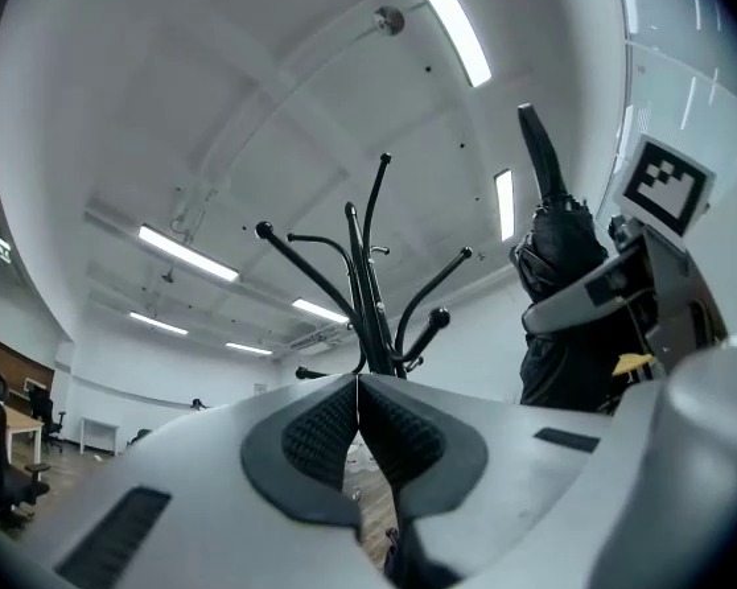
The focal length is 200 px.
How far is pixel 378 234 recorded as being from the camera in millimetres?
3367

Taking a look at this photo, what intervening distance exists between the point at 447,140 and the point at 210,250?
4062 mm

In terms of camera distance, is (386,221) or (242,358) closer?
(386,221)

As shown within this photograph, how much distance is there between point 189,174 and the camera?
64.61 inches

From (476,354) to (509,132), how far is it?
3.742 metres

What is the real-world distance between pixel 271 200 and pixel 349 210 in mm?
2596

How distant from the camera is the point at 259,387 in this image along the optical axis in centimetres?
552.0

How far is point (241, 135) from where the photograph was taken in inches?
60.37

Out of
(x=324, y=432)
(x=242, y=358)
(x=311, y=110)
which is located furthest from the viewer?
(x=242, y=358)

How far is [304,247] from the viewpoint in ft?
10.689

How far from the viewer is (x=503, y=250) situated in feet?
11.913

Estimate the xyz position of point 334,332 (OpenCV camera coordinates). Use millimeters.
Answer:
(-848, 964, 4990)

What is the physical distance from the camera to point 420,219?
3.275 m

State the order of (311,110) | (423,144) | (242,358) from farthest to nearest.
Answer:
1. (242,358)
2. (423,144)
3. (311,110)

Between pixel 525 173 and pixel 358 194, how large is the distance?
2908 mm

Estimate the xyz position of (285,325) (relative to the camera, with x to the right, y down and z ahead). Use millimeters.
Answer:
(-2238, 873, 5168)

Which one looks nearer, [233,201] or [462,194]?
[233,201]

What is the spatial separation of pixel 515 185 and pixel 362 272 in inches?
158.48

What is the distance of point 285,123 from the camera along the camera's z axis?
1649 mm

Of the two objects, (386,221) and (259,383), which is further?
(259,383)

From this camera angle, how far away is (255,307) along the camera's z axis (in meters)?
4.156

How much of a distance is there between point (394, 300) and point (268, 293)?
9.348ft

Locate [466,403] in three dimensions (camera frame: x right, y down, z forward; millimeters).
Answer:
(40, 45, 73)
